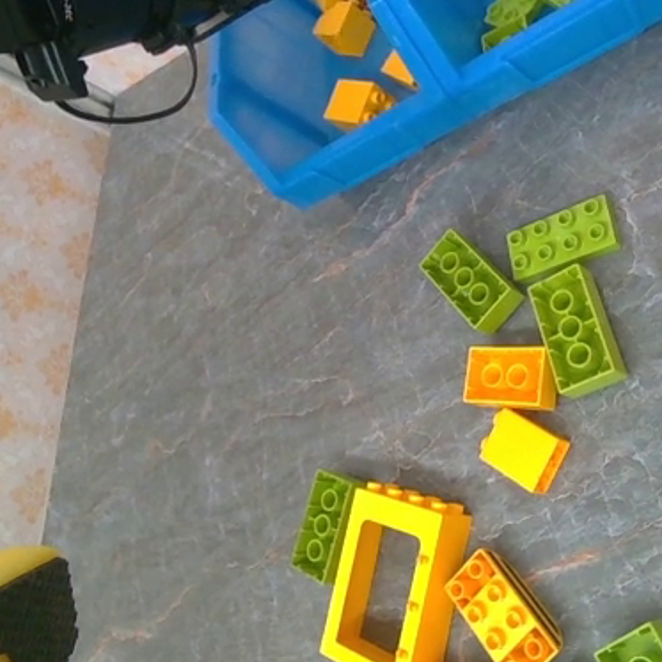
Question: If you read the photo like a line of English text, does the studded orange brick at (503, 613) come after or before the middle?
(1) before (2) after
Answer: 2

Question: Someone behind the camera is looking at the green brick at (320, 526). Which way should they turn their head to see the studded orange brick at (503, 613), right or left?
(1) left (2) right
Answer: 2

